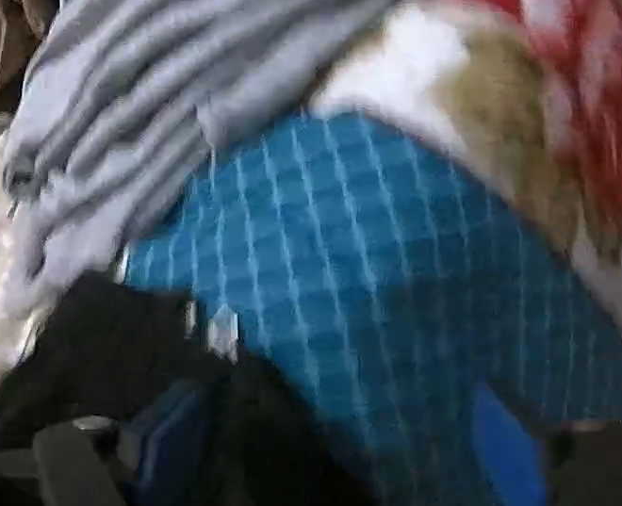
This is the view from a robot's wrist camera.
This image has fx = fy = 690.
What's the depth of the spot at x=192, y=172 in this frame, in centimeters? 28.6cm
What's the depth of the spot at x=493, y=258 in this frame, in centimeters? 24.8cm
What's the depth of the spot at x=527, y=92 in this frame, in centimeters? 25.8cm
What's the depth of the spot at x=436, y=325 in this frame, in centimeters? 23.6cm
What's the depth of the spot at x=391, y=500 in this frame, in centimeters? 21.6cm
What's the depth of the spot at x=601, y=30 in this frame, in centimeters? 28.4cm
